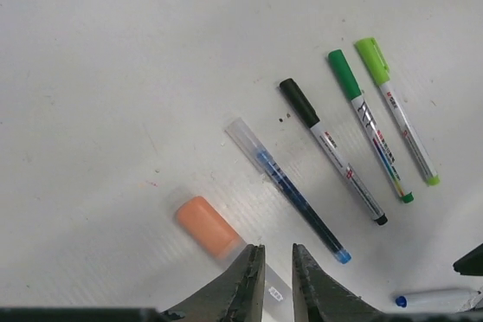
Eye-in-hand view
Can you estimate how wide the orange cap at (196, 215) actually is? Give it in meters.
0.02 m.
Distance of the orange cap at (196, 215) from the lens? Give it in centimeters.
23 cm.
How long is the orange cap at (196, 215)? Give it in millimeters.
45 mm.
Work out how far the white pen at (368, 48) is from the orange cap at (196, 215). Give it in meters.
0.20 m.
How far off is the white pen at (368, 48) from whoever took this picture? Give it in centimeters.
28 cm.
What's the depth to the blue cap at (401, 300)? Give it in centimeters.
29 cm.
